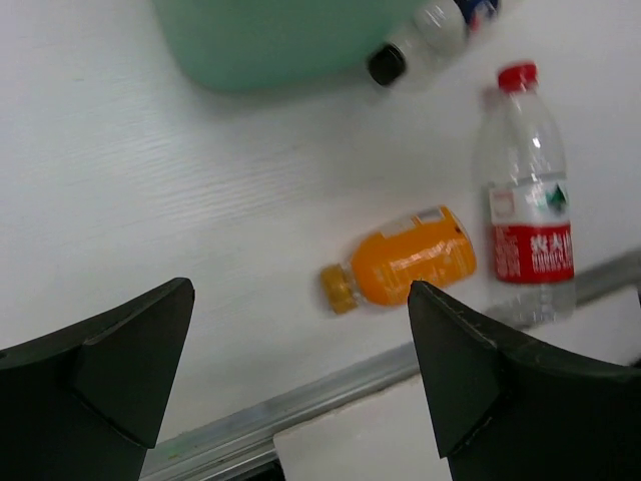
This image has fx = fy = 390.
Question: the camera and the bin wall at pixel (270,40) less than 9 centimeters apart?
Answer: No

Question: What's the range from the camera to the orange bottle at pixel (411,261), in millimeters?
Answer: Around 293 millimeters.

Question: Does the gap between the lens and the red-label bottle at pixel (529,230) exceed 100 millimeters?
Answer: Yes

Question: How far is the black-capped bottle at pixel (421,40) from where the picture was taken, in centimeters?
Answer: Maybe 32.0 centimeters.

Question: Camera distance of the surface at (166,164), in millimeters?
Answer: Approximately 310 millimeters.

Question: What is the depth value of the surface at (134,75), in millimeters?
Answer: Roughly 301 millimeters.

